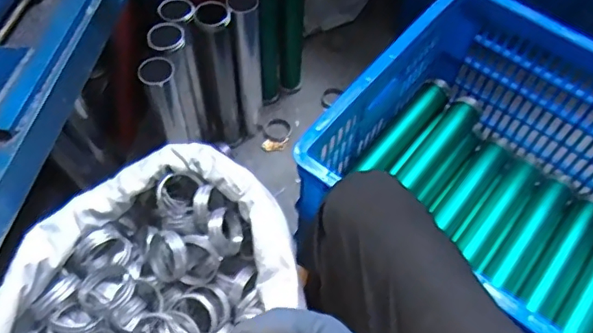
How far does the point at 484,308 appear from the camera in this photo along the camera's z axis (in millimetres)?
492

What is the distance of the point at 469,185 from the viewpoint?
3.366ft

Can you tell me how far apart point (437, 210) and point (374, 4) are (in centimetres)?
52.2

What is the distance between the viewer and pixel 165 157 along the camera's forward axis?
0.622 meters

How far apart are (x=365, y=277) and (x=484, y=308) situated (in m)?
0.113

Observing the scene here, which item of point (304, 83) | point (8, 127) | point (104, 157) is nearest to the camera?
point (8, 127)

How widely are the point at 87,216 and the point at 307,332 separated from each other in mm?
372

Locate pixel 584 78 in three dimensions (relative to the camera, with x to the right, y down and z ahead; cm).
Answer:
(43.3, -13.4, 80.0)

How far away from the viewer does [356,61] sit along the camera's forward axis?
50.70 inches

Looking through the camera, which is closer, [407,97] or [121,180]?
[121,180]

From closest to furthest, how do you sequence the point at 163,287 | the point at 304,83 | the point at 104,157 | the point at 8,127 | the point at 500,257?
the point at 8,127 < the point at 163,287 < the point at 104,157 < the point at 500,257 < the point at 304,83

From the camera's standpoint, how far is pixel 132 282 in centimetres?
56.6

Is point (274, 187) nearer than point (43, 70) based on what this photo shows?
No

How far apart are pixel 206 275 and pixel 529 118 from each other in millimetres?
626

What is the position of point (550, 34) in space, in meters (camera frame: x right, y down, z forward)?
(0.377, -0.196, 0.785)

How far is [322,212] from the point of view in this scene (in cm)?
54.4

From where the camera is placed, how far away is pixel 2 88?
21.66 inches

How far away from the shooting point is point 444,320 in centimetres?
47.4

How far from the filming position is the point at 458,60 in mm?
954

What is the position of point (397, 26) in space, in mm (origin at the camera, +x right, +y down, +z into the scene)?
(246, -341, 1275)

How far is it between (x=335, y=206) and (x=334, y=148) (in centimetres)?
25.1

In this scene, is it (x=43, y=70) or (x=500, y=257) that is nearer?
(x=43, y=70)

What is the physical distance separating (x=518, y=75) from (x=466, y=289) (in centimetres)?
50.6
